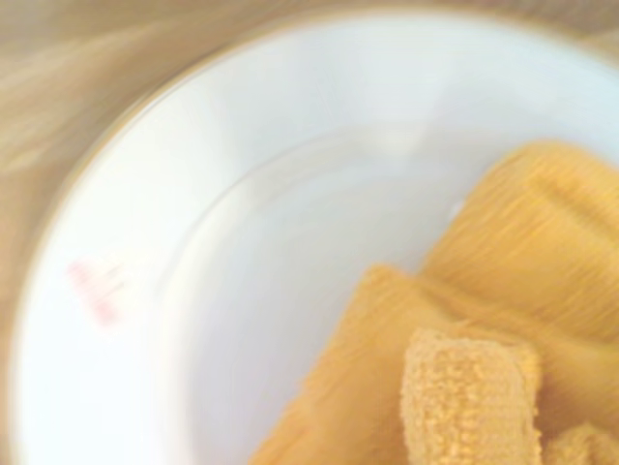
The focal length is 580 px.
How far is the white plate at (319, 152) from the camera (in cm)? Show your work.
True size ≈ 23.0 cm
Edges: (12, 432), (512, 27)
Apparent size = sqrt((512 - 12)^2 + (432 - 27)^2) = 643 px
Distance = focal length * true size / apparent size = 580 * 23.0 / 643 = 20.7 cm
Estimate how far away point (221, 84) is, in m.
0.221
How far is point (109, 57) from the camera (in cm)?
23.7
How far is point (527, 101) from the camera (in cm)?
21.2
